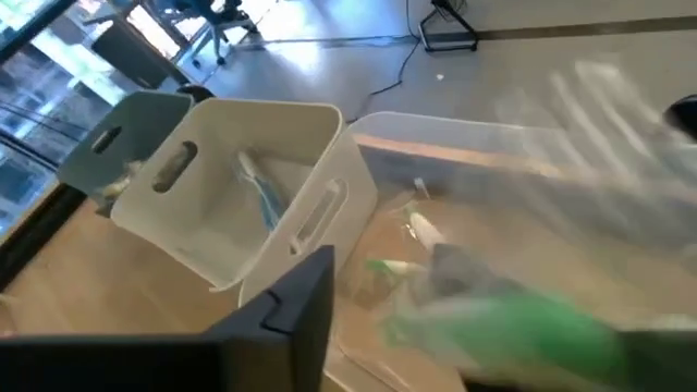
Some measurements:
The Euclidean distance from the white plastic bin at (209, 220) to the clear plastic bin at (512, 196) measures 0.273 m.
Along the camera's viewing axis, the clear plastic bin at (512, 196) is 0.211 m out.
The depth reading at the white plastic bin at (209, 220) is 0.344 m.
